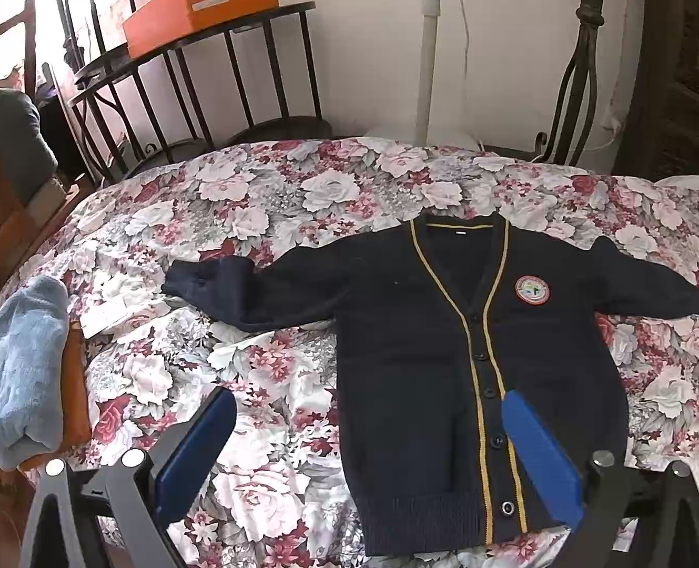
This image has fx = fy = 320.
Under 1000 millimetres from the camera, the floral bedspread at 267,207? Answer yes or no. yes
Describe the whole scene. A dark cardigan with yellow trim and a round badge lies spread out on a floral-patterned cover, with two blue-padded gripper jaws in the foreground. Folded blue-grey and orange cloths sit at the left edge. Behind the bed are a black metal stand holding an orange box and a pale wall.
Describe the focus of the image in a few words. Mostly clear, slightly soft
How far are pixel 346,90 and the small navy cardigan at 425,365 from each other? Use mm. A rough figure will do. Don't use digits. eight hundred seventy-six millimetres
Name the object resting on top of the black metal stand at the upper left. An orange box
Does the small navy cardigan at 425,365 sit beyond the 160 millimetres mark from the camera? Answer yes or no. yes
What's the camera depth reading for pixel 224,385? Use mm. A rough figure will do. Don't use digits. three hundred fifty-seven millimetres
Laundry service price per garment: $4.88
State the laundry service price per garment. $4.88
